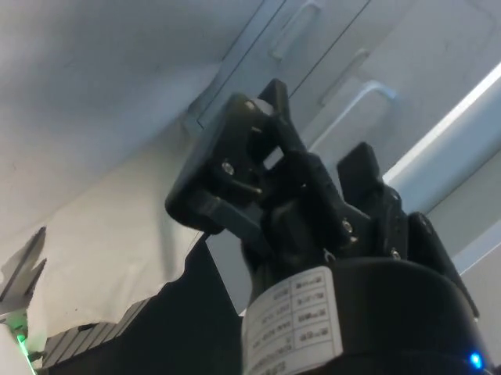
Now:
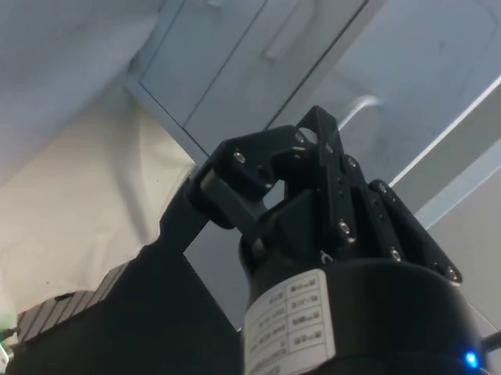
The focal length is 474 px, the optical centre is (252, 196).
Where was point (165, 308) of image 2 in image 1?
[180, 349]
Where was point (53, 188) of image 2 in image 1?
[103, 214]
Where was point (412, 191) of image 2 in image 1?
[451, 233]
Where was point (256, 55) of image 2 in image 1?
[309, 103]
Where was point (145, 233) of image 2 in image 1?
[171, 268]
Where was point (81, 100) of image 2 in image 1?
[147, 133]
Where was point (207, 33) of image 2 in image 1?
[265, 82]
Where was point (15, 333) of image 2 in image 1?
[41, 358]
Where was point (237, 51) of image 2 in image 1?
[292, 98]
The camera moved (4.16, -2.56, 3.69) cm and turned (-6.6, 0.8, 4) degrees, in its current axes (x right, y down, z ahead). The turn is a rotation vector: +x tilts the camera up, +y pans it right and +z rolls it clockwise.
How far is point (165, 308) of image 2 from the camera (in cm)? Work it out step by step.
In image 1: (180, 349)
Lens distortion: small
With the camera's turn undone = (180, 349) rotated by (6.6, -0.8, -4) degrees = (184, 296)
Shift in x = 184 - 165 = 19 px
Pixels from centre = 184 - 252 = -68 px
Depth = (focal length × move right - pixels from centre × move ahead) / shift = (474 × 4.16 - (-68) × 3.69) / 19 = (1971.84 - (-250.92)) / 19 = 2222.76 / 19 = 117.0 cm
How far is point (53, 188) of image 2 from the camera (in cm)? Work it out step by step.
In image 1: (103, 214)
Lens distortion: small
With the camera's turn undone = (103, 214) rotated by (6.6, -0.8, -4) degrees = (95, 170)
Shift in x = 95 - 53 = 42 px
Pixels from centre = 95 - 252 = -157 px
Depth = (focal length × move right - pixels from centre × move ahead) / shift = (474 × 4.16 - (-157) × 3.69) / 42 = (1971.84 - (-579.33)) / 42 = 2551.17 / 42 = 60.7 cm
